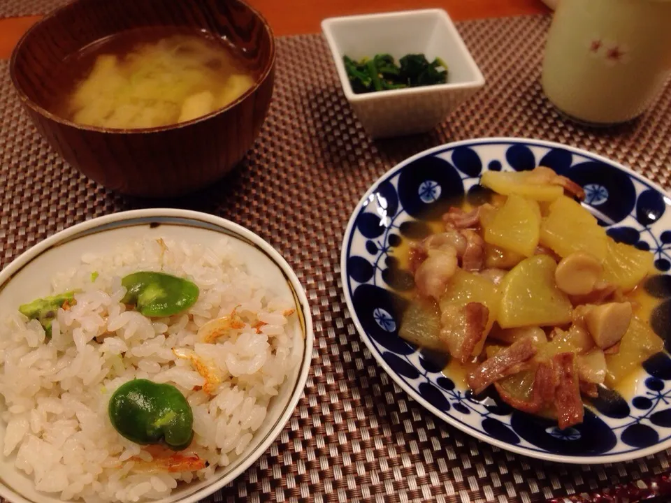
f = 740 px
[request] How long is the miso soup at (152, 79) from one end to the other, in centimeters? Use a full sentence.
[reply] Measured end to end, the miso soup at (152, 79) is approximately 8.5 centimeters.
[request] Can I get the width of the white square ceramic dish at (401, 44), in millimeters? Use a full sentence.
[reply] To grasp the white square ceramic dish at (401, 44), the gripper must open about 81 millimeters.
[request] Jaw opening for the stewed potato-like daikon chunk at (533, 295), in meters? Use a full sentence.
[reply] For the stewed potato-like daikon chunk at (533, 295), the width is 0.027 meters.
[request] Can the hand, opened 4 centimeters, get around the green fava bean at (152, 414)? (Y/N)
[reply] Y
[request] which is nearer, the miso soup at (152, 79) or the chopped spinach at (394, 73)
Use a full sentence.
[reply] The nearer to the camera, of the miso soup at (152, 79) and the chopped spinach at (394, 73), is the miso soup.
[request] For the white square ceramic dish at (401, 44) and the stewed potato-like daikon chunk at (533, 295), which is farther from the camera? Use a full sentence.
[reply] For the white square ceramic dish at (401, 44) versus the stewed potato-like daikon chunk at (533, 295), the deeper object is the white square ceramic dish.
